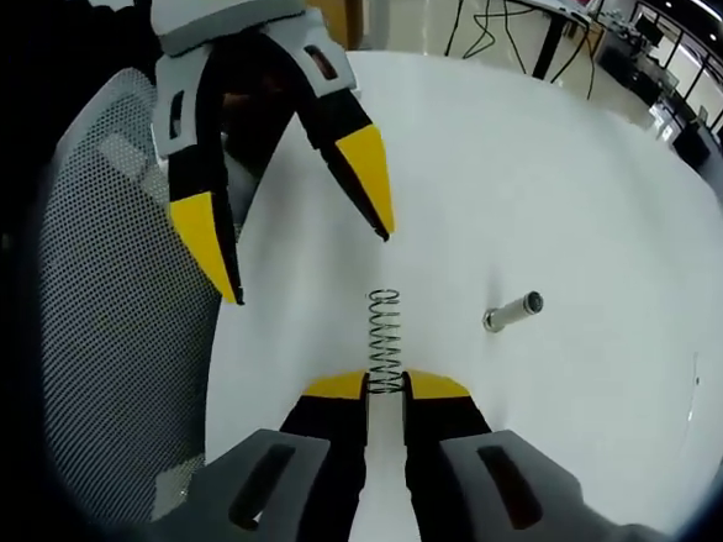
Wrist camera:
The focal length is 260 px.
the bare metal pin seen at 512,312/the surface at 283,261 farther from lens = surface at 283,261
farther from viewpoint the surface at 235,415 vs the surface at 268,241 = surface at 268,241
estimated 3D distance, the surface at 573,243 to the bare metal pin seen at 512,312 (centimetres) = 12.6
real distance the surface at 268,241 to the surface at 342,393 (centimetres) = 14.8
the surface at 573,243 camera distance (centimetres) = 17.8
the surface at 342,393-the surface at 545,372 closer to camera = surface at 342,393
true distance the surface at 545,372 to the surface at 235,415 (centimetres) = 23.1
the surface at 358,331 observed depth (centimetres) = 17.2
